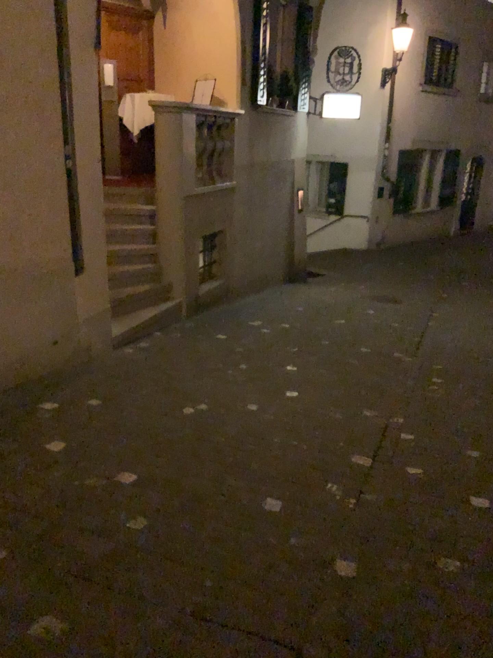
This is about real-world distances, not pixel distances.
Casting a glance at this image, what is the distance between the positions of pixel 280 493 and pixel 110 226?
2.89 metres

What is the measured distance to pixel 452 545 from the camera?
2.43 metres

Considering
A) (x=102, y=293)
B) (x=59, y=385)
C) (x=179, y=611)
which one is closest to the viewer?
(x=179, y=611)

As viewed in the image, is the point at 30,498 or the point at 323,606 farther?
the point at 30,498

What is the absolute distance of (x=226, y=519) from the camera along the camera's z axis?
8.15ft

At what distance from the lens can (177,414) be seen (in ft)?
11.9

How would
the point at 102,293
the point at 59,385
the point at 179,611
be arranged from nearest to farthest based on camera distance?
the point at 179,611 < the point at 59,385 < the point at 102,293

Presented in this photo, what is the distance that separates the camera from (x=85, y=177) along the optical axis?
163 inches

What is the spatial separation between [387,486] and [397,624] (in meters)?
1.03

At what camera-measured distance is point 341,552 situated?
233 centimetres

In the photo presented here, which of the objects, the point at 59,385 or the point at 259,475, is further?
the point at 59,385

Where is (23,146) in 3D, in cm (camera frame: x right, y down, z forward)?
(-142, -112, 349)

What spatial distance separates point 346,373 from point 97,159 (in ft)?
8.98

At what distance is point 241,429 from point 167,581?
149 centimetres

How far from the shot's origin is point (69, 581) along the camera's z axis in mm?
1997

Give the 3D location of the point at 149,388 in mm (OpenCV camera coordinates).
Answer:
(-706, 485, 4000)

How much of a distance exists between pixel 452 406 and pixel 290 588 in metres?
2.63

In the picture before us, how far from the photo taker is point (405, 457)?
10.8 ft

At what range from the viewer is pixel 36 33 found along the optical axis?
3.45 metres

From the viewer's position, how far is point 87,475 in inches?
107

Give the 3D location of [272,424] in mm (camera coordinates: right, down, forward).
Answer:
(177, 679, 3631)

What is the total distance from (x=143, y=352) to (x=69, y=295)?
916 mm

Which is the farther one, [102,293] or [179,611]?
[102,293]
